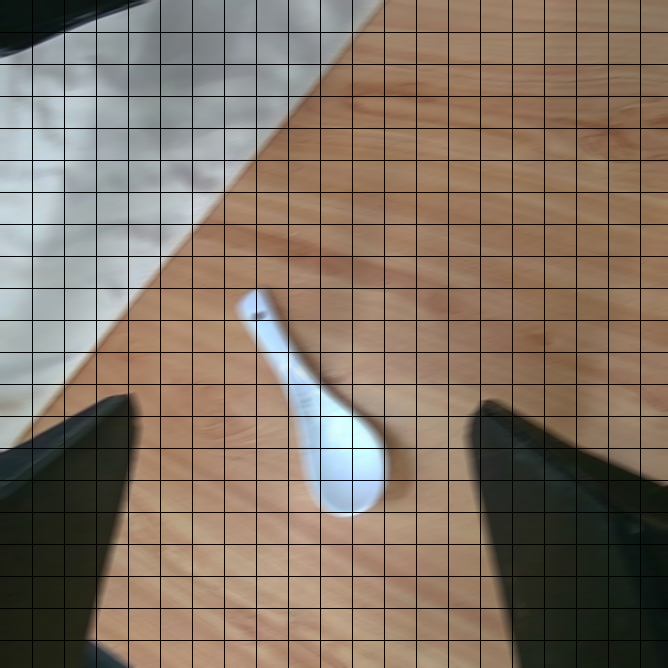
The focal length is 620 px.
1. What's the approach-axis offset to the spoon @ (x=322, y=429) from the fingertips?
88 millimetres.
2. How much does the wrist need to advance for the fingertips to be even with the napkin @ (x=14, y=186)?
283 millimetres.
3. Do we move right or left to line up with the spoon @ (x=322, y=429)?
Right.
